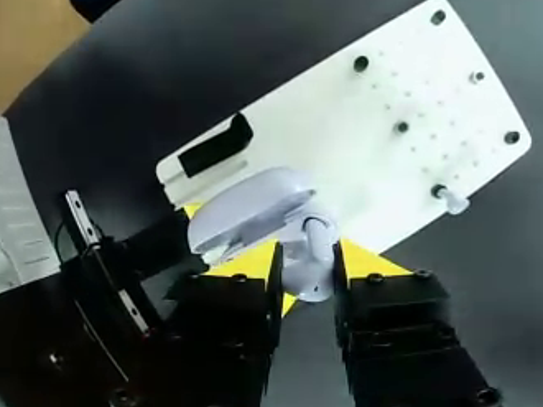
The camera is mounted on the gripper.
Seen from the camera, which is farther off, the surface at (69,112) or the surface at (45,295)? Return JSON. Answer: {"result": "surface at (69,112)"}
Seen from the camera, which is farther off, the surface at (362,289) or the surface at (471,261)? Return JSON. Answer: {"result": "surface at (471,261)"}
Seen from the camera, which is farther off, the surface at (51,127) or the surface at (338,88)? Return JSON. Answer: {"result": "surface at (51,127)"}
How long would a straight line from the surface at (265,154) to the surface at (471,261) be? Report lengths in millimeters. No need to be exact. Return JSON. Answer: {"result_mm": 202}
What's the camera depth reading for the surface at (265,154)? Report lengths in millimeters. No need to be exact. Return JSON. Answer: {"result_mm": 281}
